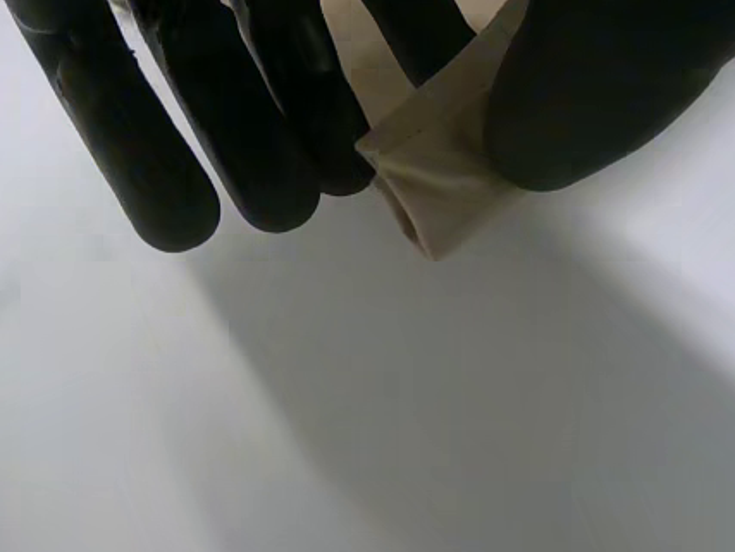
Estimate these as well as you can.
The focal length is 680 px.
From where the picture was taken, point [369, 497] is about 256 millimeters away.
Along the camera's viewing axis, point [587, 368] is 250 millimeters out.
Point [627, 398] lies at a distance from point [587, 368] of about 16 millimeters.
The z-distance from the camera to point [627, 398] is 244 millimeters.
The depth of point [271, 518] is 264 millimeters.
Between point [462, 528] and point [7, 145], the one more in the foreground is point [462, 528].
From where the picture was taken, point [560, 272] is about 263 millimeters away.
